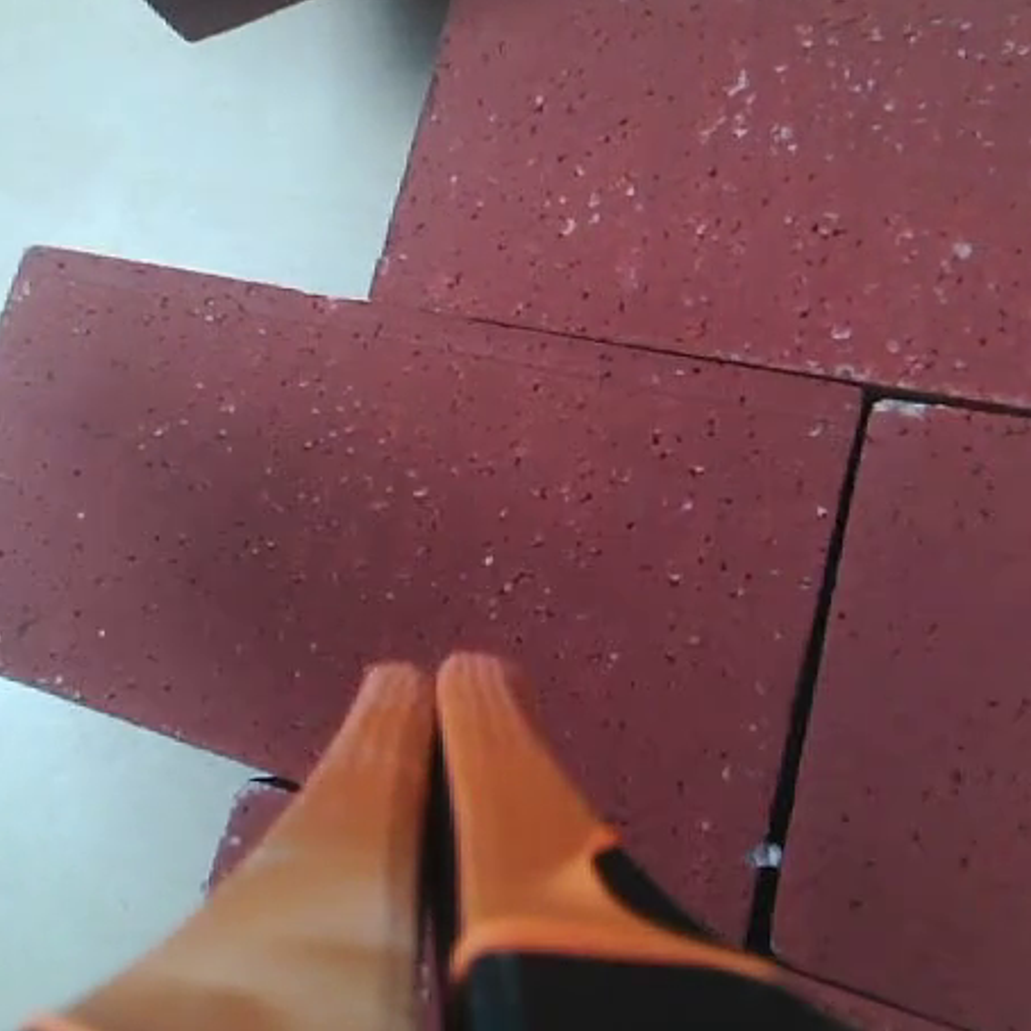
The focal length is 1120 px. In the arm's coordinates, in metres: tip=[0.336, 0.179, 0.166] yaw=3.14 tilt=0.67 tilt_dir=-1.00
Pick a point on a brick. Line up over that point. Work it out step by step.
Brick: pixel (977, 868)
Where the gripper would land: (676, 710)
Error right in the picture ≈ 0.057 m
Error up in the picture ≈ -0.028 m
Picture right, in the arm's axes = (cos(yaw), sin(yaw)) = (cos(3.14), sin(3.14)) = (-1.000, 0.002)
Picture up, in the arm's axes = (-sin(yaw), cos(yaw)) = (-0.002, -1.000)
Move = error right * picture right + error up * picture up = 0.057 * (-1.000, 0.002) + (-0.028) * (-0.002, -1.000) = (-0.057, 0.028) m
New position = tip + move = (0.336, 0.179) + (-0.057, 0.028) = (0.279, 0.207) m
Length of the move = sqrt((-0.057)^2 + 0.028^2) = 0.064 m
Lined up already (within 0.02 m)? 0.064 >= 0.02, so no
